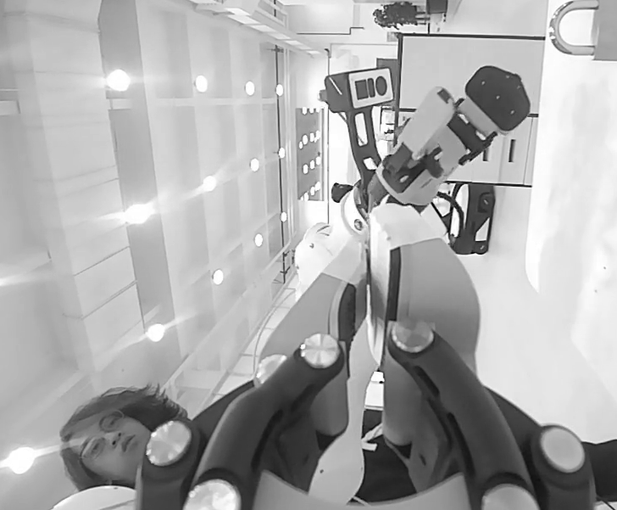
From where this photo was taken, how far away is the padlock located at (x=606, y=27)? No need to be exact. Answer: It's about 25 centimetres away.
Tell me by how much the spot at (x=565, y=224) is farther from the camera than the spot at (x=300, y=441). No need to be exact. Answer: It's 30 centimetres deeper.
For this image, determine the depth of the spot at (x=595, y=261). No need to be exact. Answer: I'd say 32 centimetres.
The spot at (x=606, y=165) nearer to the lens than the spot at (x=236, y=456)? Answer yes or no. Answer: No
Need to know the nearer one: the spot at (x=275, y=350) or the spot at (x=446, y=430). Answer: The spot at (x=446, y=430), by the look of it.
